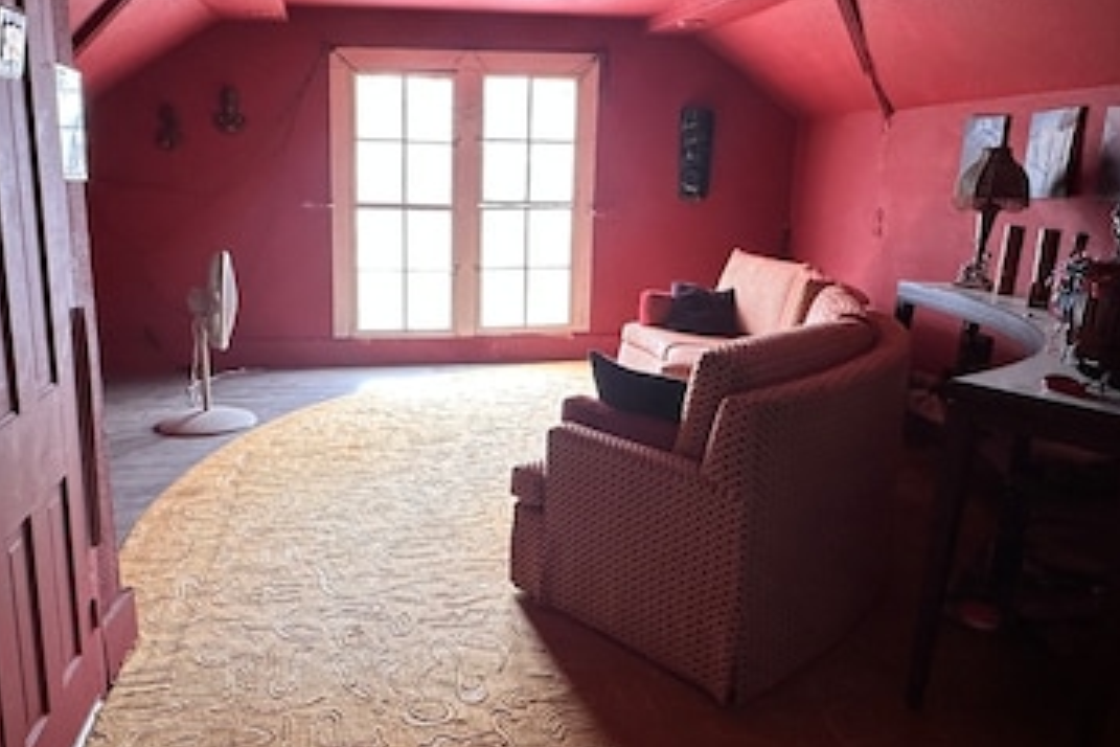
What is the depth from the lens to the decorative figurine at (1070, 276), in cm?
286.9
